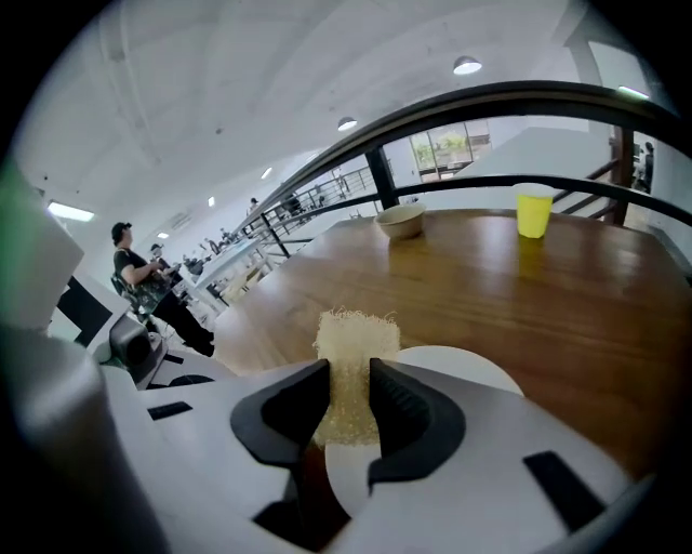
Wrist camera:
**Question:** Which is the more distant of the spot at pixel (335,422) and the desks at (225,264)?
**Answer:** desks at (225,264)

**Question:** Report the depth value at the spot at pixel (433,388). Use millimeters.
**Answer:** 62

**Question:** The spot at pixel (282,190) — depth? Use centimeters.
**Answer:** 92.7

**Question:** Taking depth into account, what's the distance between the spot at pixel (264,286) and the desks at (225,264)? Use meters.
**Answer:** 1.378

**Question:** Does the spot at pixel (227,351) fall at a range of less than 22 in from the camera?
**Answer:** Yes.

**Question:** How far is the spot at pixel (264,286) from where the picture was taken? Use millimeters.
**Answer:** 455

